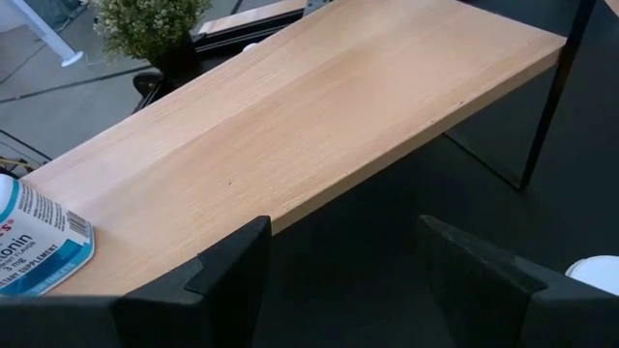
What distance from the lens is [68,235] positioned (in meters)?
0.180

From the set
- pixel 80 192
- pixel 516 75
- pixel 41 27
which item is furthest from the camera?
pixel 41 27

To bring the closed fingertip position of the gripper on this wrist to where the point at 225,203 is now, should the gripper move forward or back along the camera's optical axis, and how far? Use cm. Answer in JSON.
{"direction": "forward", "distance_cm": 7.2}

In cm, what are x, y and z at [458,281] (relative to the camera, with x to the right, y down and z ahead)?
(3.7, 2.6, 7.8)

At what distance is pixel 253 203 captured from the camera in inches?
6.87

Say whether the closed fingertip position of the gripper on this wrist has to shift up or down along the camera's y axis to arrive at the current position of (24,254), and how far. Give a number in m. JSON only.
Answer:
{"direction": "down", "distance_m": 0.022}

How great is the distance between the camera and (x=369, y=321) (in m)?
0.254

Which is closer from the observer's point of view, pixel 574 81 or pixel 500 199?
pixel 500 199

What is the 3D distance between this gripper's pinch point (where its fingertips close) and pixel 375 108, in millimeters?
106

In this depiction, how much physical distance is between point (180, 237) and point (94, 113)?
126.36 inches

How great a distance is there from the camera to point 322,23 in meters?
0.282

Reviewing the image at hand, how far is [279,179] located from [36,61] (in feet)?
18.005

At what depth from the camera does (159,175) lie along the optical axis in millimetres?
219

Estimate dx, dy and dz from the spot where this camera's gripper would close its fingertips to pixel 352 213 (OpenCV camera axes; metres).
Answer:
(0.032, 0.018, 0.211)

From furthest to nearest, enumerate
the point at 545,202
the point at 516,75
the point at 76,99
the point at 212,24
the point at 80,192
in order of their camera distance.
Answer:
1. the point at 76,99
2. the point at 212,24
3. the point at 545,202
4. the point at 80,192
5. the point at 516,75

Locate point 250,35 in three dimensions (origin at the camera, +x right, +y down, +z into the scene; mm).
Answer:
(-120, -281, 617)

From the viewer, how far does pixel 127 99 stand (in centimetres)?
270.7

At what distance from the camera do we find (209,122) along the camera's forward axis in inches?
9.48

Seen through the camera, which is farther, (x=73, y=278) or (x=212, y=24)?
(x=212, y=24)

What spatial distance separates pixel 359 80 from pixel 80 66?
445.1 cm

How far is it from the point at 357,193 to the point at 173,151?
0.185 metres

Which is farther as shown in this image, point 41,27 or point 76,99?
point 41,27

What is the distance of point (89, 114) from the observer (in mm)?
2747

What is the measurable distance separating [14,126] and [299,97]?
4.116m

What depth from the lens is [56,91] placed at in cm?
331.7

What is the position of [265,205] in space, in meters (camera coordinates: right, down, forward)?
(-0.025, 0.015, 0.171)

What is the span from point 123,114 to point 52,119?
965 millimetres
